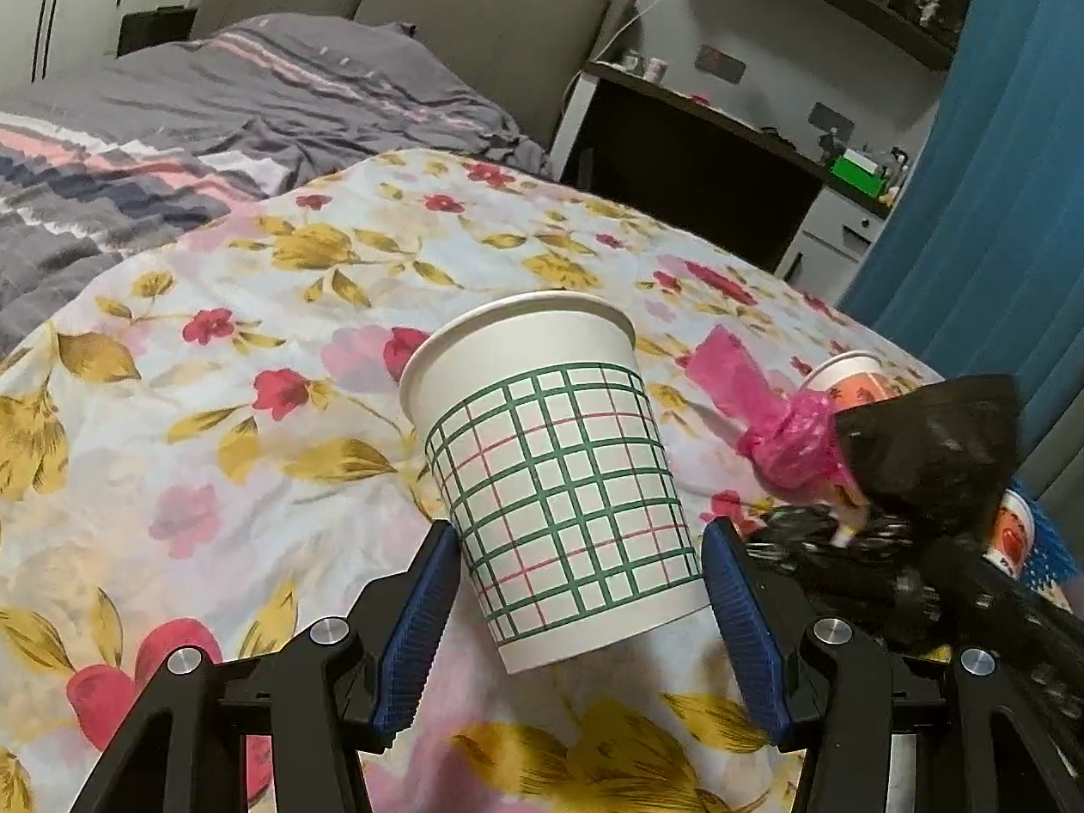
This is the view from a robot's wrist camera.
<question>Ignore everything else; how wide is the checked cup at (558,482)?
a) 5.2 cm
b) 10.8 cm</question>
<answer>a</answer>
